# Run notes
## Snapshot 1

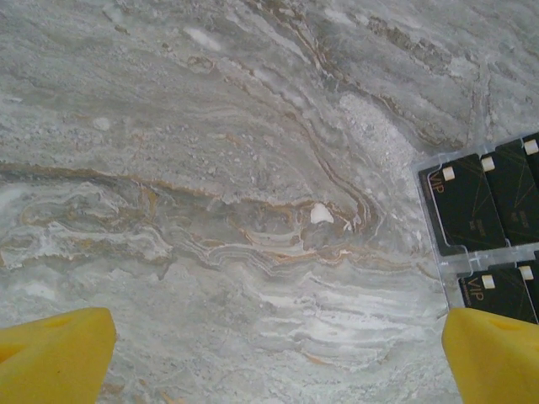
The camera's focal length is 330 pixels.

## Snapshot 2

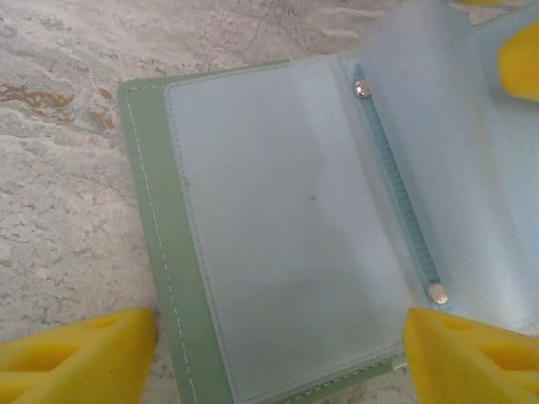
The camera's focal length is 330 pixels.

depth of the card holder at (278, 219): 10.6 cm
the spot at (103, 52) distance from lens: 11.3 cm
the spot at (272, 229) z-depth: 10.5 cm
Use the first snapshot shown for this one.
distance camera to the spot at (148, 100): 24.8 cm
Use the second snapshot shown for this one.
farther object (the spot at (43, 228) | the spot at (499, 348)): the spot at (43, 228)
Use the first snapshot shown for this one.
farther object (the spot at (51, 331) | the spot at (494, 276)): the spot at (494, 276)
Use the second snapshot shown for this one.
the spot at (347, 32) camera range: 12.4 cm
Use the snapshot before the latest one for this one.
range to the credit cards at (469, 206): 29.4 cm
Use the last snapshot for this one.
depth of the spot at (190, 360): 9.3 cm
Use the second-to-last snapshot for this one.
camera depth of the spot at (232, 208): 25.1 cm
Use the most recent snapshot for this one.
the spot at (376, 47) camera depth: 11.0 cm
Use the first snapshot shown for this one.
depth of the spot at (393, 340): 27.2 cm
